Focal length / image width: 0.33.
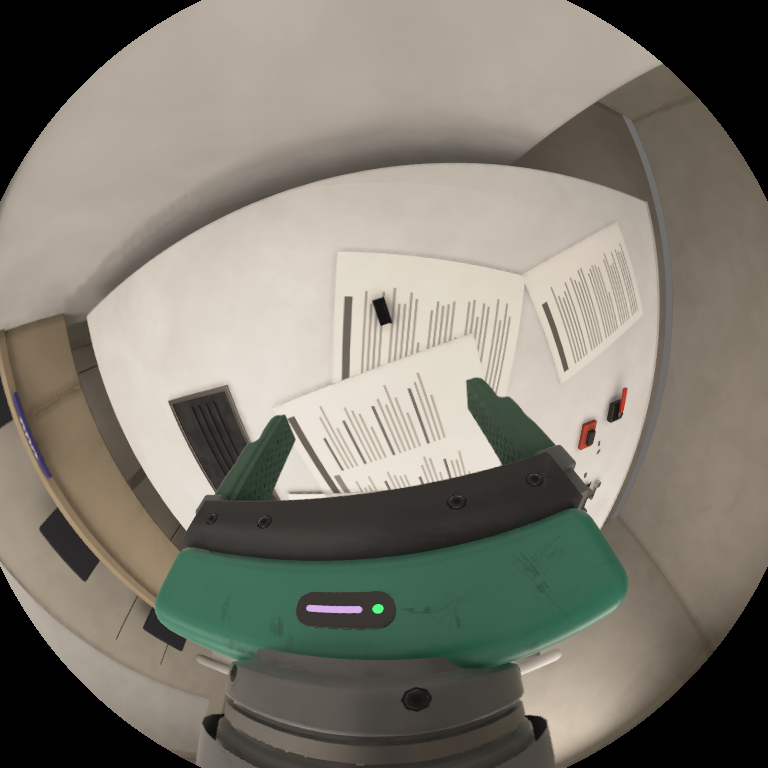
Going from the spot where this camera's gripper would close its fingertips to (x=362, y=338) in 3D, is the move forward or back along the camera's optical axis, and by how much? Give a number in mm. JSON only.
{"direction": "forward", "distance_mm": 381}

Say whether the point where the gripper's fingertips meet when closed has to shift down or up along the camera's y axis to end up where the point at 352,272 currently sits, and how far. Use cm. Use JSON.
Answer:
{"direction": "up", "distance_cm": 24.3}

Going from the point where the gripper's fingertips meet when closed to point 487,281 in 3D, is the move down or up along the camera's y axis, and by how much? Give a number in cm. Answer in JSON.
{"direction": "up", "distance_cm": 23.9}

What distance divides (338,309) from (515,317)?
1.299 feet

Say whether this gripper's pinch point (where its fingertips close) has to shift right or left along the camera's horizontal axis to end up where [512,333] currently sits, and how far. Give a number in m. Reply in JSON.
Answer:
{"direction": "right", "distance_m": 0.302}

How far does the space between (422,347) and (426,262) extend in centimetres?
18.2

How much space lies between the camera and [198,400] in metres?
0.567

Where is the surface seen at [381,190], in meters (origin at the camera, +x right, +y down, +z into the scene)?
(-0.005, -0.402, 0.428)

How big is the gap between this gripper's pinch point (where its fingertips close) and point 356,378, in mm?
412

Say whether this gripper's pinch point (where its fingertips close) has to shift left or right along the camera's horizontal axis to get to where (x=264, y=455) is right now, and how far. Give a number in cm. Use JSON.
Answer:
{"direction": "left", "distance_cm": 5.5}

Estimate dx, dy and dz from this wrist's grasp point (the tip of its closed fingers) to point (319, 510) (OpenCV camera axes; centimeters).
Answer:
(-1.2, 1.6, -9.2)

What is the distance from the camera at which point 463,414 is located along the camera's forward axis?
23.54 inches

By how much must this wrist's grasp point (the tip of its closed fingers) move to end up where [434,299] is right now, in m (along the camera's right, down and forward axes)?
(0.110, -0.193, 0.356)

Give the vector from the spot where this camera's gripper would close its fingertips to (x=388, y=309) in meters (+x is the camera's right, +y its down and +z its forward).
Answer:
(0.014, -0.170, 0.361)

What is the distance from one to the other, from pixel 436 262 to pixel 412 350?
195 millimetres

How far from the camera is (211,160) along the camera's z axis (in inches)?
11.54

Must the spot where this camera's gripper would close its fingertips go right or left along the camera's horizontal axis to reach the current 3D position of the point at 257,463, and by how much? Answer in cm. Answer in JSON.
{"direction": "left", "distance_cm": 5.5}

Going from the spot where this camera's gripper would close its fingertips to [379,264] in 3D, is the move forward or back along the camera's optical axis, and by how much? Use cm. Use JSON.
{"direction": "forward", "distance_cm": 32.9}

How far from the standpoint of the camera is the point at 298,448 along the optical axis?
0.620 m

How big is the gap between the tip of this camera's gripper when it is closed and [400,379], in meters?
0.414
